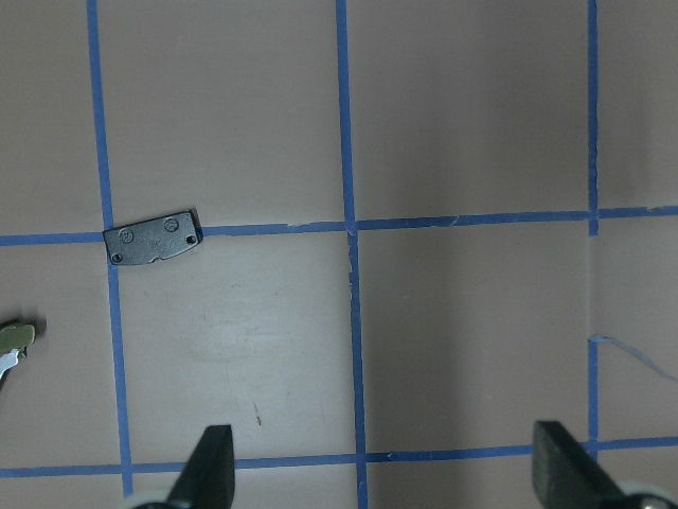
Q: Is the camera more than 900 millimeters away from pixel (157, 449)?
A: no
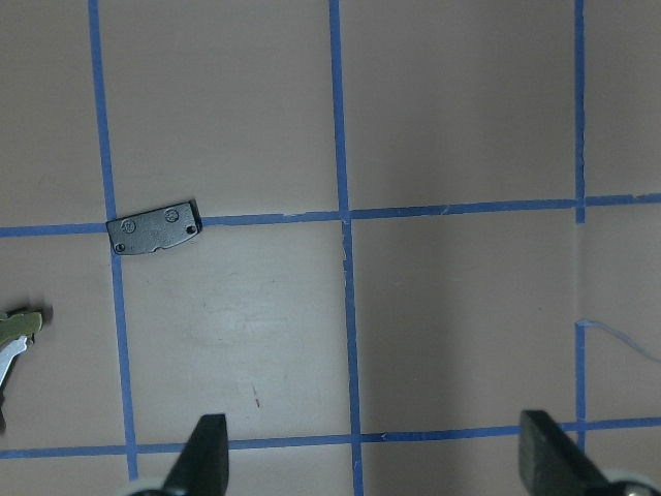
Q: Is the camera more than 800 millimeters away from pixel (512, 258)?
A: no
